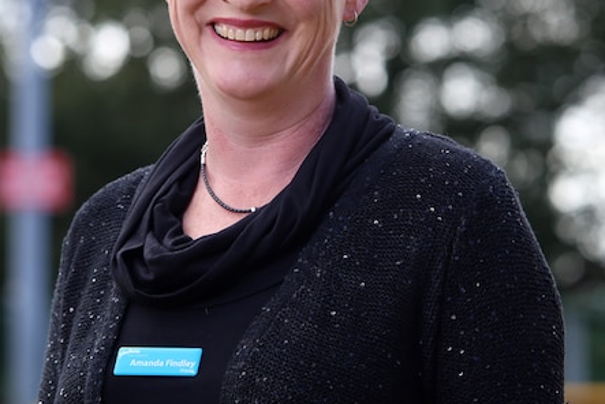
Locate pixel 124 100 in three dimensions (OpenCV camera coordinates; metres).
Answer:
(-1.94, -1.11, 20.03)

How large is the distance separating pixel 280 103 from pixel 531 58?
1913 centimetres

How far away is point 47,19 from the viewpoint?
20900 mm

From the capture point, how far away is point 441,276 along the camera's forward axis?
2179mm

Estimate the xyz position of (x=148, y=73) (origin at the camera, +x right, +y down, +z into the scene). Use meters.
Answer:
(-1.70, -1.42, 20.21)

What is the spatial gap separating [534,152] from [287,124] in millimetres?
18607

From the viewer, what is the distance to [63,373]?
2.46m

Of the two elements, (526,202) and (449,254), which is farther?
(526,202)

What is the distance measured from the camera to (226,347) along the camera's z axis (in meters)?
2.23

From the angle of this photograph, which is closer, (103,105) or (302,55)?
(302,55)

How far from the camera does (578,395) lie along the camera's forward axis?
16.7m

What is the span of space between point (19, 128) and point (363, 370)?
45.5 ft

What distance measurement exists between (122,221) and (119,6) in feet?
56.7

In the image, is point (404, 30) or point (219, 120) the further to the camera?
point (404, 30)

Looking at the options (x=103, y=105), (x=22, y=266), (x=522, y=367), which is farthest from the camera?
(x=103, y=105)

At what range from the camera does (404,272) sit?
2193 millimetres

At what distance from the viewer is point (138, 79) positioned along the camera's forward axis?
2012cm

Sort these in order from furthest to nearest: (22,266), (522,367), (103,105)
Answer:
(103,105)
(22,266)
(522,367)

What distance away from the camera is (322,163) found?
229cm

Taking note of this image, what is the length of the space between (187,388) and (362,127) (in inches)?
15.8

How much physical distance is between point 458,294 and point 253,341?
0.25 meters

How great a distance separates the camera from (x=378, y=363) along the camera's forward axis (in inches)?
85.5

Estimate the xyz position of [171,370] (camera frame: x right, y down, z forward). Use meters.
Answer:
(-0.16, 0.21, 2.26)
